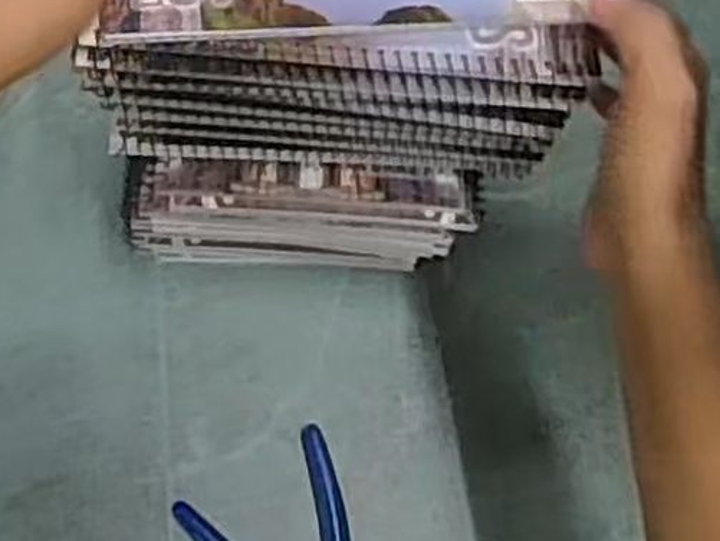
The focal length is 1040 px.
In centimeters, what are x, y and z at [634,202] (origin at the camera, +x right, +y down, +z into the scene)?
(9.8, -2.5, 38.5)

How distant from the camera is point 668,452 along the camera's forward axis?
402mm

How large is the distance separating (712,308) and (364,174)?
0.176m

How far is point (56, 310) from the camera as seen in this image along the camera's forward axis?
58.2cm

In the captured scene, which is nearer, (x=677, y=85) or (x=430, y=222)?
(x=677, y=85)

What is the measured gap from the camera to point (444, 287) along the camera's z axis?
0.617 meters

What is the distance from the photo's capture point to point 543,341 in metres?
0.621

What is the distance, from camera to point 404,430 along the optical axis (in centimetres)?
60.2

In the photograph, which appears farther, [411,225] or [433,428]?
[433,428]

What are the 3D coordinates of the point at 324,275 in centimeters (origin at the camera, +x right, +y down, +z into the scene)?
(-2.1, 0.3, 61.3)

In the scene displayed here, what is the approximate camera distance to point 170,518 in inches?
22.36

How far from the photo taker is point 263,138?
0.478 m

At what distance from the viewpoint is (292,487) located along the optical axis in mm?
584

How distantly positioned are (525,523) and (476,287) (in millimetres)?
133

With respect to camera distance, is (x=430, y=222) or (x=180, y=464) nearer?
(x=430, y=222)

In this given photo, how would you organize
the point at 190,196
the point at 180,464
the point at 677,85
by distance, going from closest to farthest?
the point at 677,85
the point at 190,196
the point at 180,464

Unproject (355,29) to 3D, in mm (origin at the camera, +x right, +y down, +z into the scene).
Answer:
(-1, -91, 389)

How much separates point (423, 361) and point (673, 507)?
224 millimetres

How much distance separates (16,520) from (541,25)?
14.65 inches

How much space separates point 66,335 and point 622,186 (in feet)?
1.081

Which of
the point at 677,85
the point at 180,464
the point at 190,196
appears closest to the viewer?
the point at 677,85

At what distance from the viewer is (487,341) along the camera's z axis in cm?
61.9

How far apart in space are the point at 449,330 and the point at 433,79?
0.777 ft
